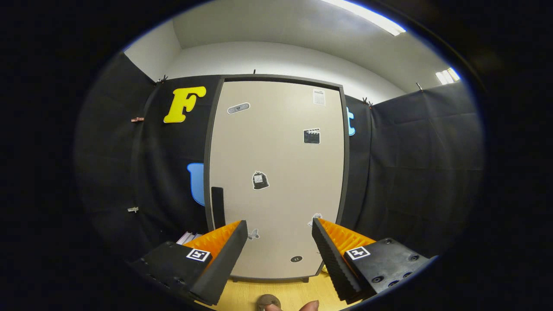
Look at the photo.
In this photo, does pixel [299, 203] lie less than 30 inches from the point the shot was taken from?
yep
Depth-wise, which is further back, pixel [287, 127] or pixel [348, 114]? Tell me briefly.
Farther: pixel [348, 114]
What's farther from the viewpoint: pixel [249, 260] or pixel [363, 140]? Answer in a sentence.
I think pixel [363, 140].
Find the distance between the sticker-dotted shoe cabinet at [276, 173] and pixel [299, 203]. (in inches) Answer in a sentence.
I get 4.3 inches.
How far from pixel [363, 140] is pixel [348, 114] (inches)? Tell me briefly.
Somewhere around 11.1 inches.
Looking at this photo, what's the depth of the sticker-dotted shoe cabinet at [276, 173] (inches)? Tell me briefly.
13.8 inches from the camera.
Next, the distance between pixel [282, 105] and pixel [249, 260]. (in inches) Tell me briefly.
~22.0 inches
